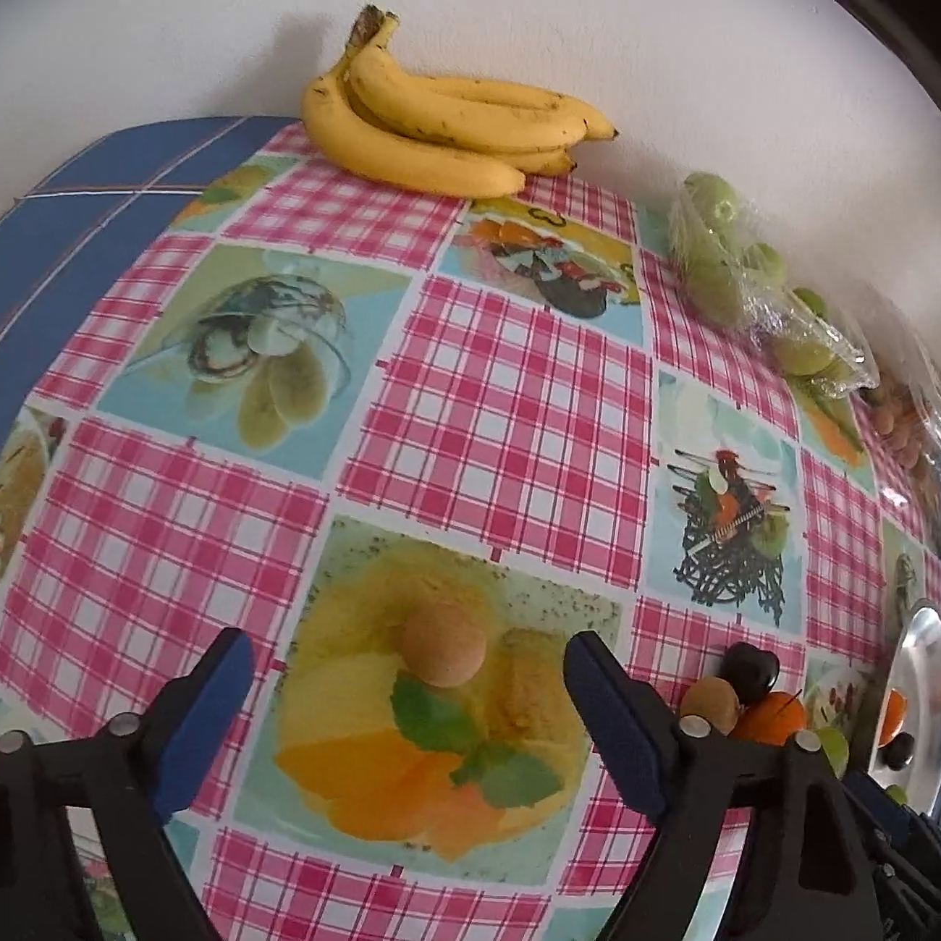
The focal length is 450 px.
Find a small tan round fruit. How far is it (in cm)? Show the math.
Pixel: (443, 641)
Edge pixels: (412, 613), (472, 677)
Size in the image = √((472 − 412)² + (677 − 613)²) = 88 px
Actual size ≈ 2.7 cm
Distance from the camera = focal length × actual size / size in the image = 450 × 2.7 / 88 = 13.8 cm
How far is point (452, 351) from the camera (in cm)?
18.6
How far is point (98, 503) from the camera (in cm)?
14.9
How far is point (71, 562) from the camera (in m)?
0.139
